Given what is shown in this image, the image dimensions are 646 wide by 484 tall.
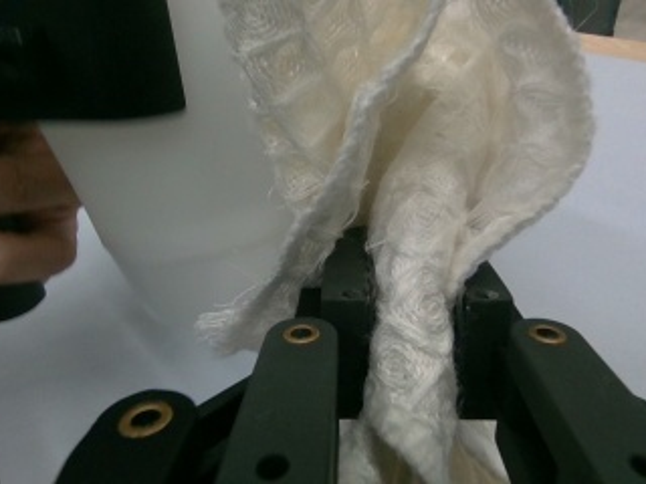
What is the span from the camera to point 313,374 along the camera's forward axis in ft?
0.203

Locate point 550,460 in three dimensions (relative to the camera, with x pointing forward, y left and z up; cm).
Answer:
(5.9, -3.2, -3.1)

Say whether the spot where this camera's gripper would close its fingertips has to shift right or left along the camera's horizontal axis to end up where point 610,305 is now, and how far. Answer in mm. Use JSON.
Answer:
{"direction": "right", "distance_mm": 113}

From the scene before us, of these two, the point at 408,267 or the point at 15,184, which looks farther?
the point at 15,184

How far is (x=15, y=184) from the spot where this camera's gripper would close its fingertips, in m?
0.118

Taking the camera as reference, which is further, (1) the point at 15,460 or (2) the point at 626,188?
(2) the point at 626,188

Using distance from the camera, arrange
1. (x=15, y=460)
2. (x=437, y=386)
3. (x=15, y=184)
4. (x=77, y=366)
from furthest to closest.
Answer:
(x=77, y=366) > (x=15, y=460) > (x=15, y=184) > (x=437, y=386)

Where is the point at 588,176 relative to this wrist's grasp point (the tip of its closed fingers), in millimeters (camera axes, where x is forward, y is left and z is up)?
(144, -144, 47)

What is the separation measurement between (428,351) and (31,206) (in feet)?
0.458

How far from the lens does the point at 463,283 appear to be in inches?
3.16

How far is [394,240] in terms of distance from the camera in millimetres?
84

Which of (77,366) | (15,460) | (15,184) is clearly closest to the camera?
(15,184)

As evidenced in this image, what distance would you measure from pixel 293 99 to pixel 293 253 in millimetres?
32

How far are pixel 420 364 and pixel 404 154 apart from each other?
0.138 ft

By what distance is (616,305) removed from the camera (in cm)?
18.9

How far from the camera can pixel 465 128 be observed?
0.285ft

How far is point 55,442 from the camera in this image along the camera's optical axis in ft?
0.667

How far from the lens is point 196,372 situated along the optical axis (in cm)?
21.4

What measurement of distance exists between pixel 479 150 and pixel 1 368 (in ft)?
0.871

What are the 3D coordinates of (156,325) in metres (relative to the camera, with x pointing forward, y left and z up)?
(0.241, 0.088, -0.044)

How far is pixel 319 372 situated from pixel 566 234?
21.1 centimetres

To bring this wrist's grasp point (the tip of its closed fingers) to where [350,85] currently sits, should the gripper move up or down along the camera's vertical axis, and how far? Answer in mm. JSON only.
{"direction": "up", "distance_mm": 40}

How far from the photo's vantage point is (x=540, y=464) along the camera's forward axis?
0.061 m

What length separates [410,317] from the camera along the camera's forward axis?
3.01 inches

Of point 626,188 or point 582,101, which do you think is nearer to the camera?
point 582,101

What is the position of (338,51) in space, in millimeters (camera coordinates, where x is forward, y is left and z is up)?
(90, -3, 39)

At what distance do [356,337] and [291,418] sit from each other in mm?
25
